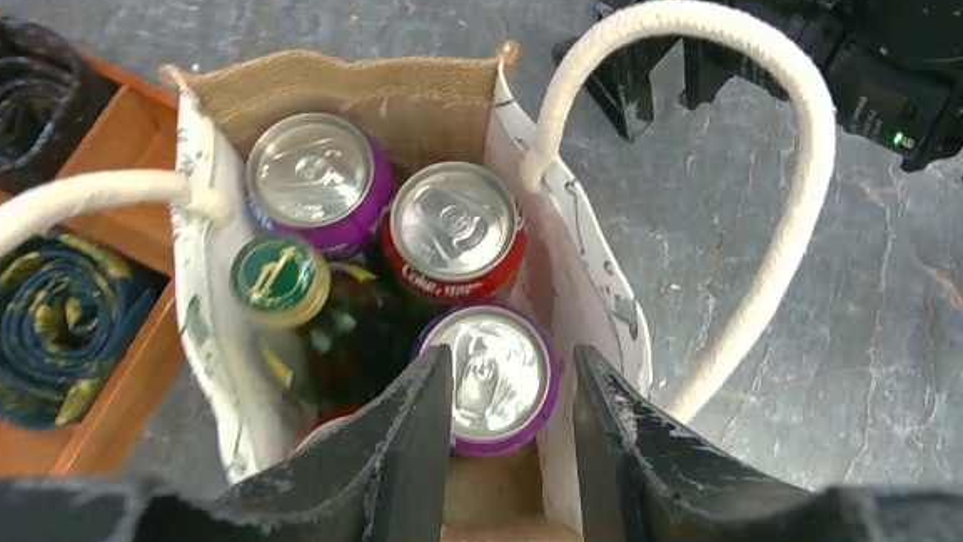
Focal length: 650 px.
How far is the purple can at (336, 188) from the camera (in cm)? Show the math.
Physical size ≈ 6.2 cm
Edge pixels: (253, 151), (385, 210)
Apparent size = √((385 − 253)² + (210 − 151)²) = 145 px
Distance from the camera = focal length × physical size / apparent size = 650 × 6.2 / 145 = 27.8 cm
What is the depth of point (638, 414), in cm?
9.9
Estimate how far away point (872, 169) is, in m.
0.432
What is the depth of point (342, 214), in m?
0.276
